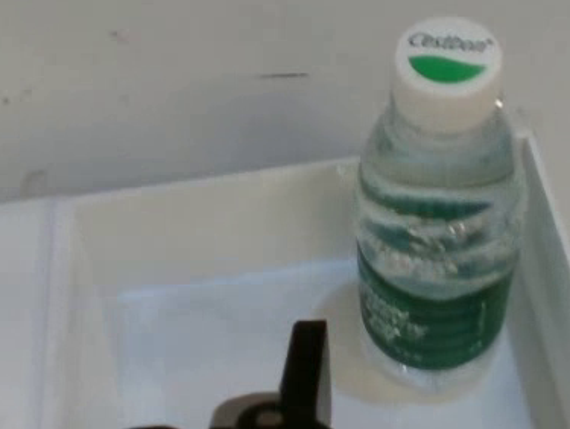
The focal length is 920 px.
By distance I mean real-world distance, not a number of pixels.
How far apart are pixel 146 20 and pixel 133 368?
0.222 metres

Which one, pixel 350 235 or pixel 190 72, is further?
pixel 190 72

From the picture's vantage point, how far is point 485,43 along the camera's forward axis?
0.257 metres

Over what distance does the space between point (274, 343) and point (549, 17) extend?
0.250 meters

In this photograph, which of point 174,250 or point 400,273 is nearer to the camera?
point 400,273

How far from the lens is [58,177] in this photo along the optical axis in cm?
49.3

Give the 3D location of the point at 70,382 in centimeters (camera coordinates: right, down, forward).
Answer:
(-7.8, 6.2, 35.1)

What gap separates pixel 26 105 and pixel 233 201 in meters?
0.188

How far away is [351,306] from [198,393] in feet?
0.259

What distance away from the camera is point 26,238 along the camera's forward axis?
37.5cm

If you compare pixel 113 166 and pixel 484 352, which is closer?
pixel 484 352

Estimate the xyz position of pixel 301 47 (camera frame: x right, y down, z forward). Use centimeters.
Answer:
(0.9, -9.5, 52.3)

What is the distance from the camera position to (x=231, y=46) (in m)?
0.530

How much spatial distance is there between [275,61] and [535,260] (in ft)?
0.660

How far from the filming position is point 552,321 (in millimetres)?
379

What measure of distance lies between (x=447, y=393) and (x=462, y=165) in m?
0.158

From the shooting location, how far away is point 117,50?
1.764 ft

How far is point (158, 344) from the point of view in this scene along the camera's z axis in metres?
0.430

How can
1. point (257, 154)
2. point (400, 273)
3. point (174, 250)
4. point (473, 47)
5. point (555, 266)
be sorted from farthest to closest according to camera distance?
point (257, 154), point (174, 250), point (555, 266), point (400, 273), point (473, 47)

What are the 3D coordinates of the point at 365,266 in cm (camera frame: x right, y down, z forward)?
(2.9, 1.9, 32.9)

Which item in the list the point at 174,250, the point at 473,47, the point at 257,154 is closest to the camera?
the point at 473,47

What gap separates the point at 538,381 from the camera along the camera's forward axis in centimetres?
39.6

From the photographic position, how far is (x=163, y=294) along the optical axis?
442 mm
